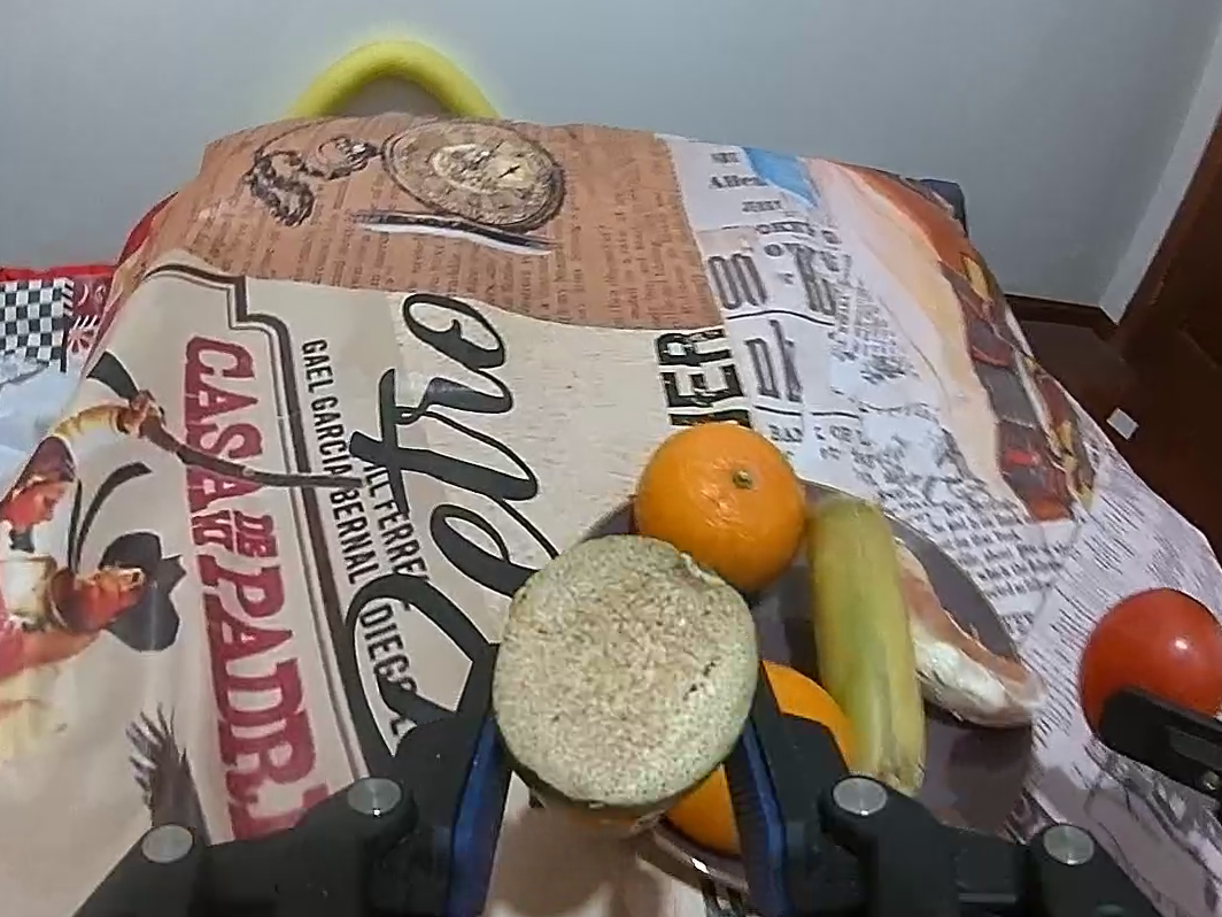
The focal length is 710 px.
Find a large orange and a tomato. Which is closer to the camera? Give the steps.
Large orange: pixel (718, 491), depth ≈ 25.3 cm
Tomato: pixel (1158, 641), depth ≈ 14.2 cm
Compare the depths: 14.2 < 25.3
Closer to the camera: tomato
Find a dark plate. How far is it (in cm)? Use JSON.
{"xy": [973, 765], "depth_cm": 22.8}
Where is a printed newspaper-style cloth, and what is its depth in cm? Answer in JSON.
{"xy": [476, 320], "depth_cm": 36.6}
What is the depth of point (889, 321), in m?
0.428
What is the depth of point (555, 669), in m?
0.100
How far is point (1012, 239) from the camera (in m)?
1.598
